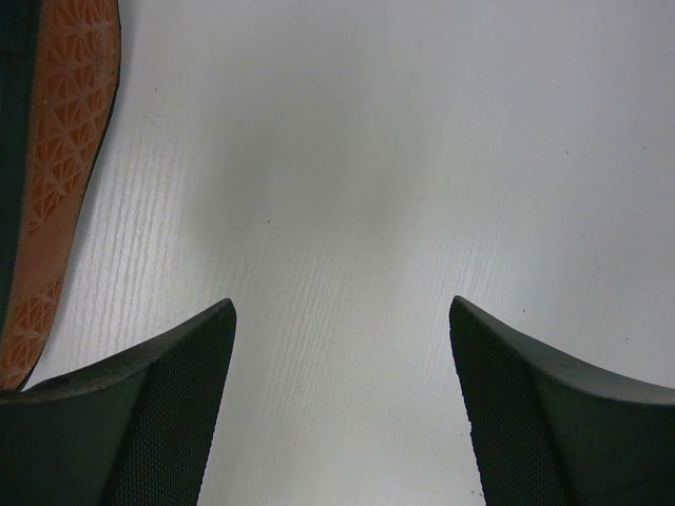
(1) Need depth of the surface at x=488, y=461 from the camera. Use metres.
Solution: roughly 0.107 metres
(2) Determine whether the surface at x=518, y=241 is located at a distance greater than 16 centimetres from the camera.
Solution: yes
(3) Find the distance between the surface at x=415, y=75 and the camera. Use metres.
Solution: roughly 0.288 metres
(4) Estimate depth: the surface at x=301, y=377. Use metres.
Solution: roughly 0.299 metres
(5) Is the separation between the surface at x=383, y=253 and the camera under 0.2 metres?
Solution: no
